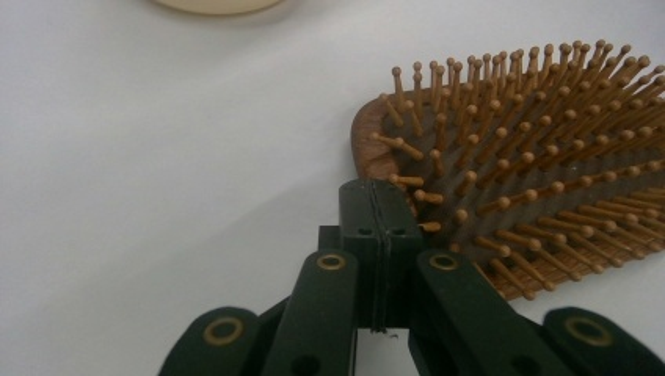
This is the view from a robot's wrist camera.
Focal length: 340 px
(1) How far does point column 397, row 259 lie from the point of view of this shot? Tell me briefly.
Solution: It's about 2.9 inches away.
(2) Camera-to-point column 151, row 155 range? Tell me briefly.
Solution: It's about 4.9 inches away.
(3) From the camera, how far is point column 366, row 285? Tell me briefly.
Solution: It's about 3.0 inches away.
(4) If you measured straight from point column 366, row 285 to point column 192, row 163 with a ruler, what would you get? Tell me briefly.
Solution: The distance is about 3.3 inches.
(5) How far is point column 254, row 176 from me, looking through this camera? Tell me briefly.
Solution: It's 4.9 inches away.
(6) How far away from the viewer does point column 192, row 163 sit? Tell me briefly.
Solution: It's roughly 4.9 inches from the lens.
